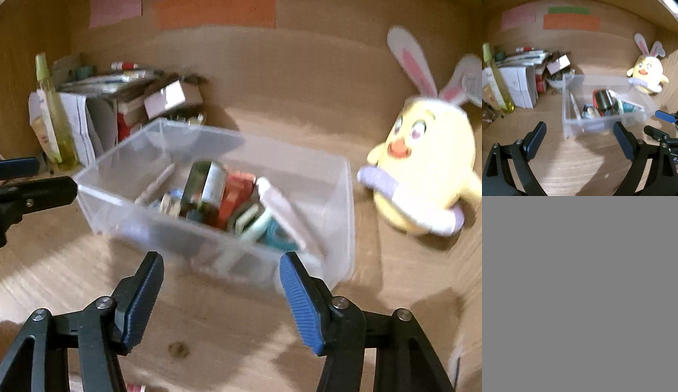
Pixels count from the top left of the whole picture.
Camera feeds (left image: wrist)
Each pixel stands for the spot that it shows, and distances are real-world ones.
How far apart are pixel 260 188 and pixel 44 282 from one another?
0.277 meters

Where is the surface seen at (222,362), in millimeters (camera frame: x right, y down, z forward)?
(-11, 128, 147)

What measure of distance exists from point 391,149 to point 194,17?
1.155ft

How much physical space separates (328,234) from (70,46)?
0.642 meters

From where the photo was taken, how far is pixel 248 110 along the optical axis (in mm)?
374

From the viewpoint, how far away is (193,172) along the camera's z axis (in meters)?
0.237

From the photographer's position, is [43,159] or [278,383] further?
[43,159]

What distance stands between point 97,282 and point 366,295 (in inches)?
10.58

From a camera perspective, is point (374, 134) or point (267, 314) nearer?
point (267, 314)

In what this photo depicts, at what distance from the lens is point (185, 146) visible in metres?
0.312

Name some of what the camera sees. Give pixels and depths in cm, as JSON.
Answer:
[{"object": "red packet", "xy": [237, 190], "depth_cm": 26.5}]

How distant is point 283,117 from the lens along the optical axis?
364mm

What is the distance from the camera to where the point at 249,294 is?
0.195 m

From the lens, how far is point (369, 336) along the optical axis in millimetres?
62

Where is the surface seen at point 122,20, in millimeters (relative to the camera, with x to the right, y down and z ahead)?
(-218, -342, 311)

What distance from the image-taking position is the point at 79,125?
28.5 cm

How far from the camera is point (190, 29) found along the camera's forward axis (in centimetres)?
30.7

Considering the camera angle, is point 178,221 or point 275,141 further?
point 275,141
